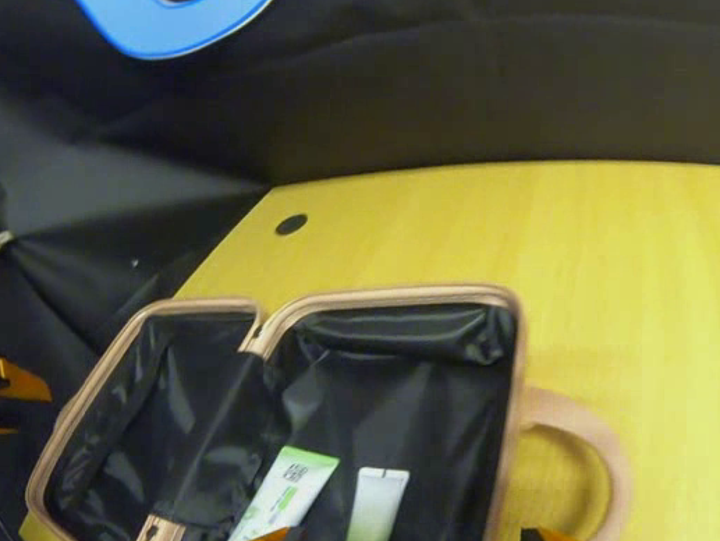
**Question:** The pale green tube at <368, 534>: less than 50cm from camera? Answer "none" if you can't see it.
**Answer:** yes

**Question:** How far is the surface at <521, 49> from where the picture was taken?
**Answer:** Around 42.2cm.

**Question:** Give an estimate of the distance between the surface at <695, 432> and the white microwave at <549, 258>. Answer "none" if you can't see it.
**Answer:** none

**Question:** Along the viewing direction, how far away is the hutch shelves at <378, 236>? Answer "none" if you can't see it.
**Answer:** none

